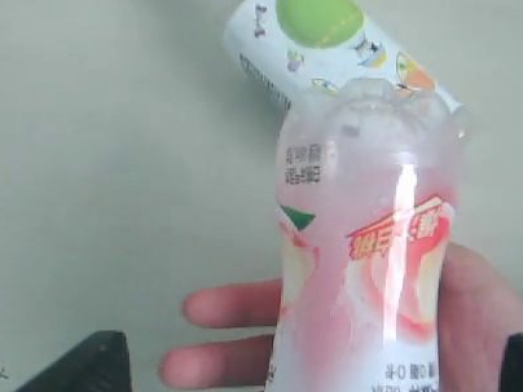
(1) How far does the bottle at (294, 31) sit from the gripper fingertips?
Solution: Around 229 millimetres, I'd say.
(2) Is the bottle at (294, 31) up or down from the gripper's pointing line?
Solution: The gripper should go up.
